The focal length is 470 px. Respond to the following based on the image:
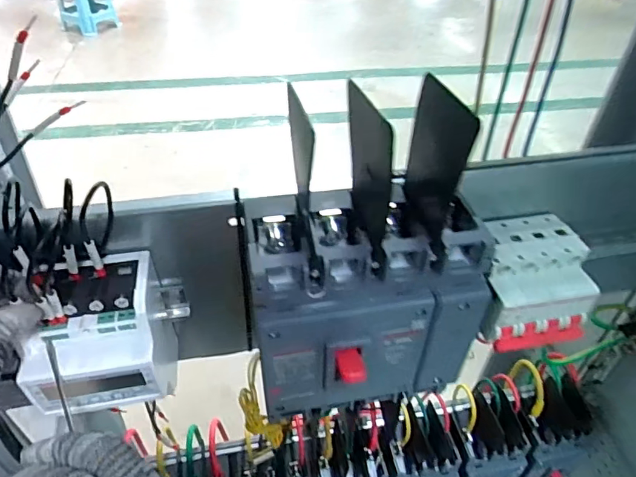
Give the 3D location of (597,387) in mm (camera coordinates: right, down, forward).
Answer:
(353, 188, 593)

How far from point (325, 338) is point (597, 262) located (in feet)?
1.392

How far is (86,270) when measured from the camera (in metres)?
0.286

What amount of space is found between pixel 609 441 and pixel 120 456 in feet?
2.013

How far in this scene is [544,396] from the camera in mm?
535

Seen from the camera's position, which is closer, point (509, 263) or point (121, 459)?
point (121, 459)

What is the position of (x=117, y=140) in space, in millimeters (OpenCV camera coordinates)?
(-1037, -504, 2425)

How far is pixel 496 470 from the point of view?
0.547 metres

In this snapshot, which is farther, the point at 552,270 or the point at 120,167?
the point at 120,167

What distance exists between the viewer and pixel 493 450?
1.726 ft

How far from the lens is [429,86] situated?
0.825 ft

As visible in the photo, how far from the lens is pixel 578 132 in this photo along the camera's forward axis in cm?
53.1

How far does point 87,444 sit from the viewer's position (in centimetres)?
22.3

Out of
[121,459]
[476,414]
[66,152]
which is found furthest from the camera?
[66,152]

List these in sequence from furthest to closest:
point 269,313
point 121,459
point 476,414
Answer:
point 476,414 > point 269,313 > point 121,459

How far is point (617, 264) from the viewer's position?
0.514 meters

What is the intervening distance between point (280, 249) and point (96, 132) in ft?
8.846

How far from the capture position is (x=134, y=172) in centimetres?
239.5

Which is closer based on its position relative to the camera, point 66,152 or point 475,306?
point 475,306

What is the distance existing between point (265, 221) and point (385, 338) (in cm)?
10.4

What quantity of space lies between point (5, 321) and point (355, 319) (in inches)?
7.48

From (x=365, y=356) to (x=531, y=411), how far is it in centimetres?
36.5

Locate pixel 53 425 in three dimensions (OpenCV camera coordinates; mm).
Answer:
(-318, 224, 564)
